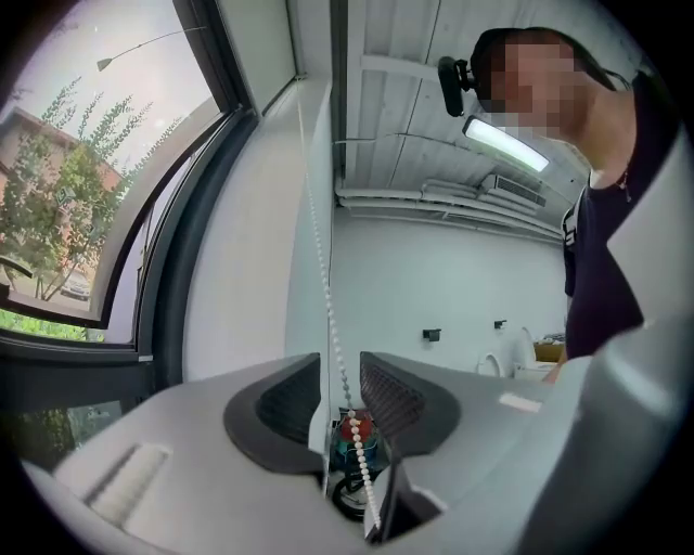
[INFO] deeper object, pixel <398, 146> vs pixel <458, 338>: Pixel <458, 338>
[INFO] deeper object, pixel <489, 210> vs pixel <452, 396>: Pixel <489, 210>
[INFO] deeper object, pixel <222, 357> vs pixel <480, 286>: Pixel <480, 286>
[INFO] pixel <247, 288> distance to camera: 0.27 metres
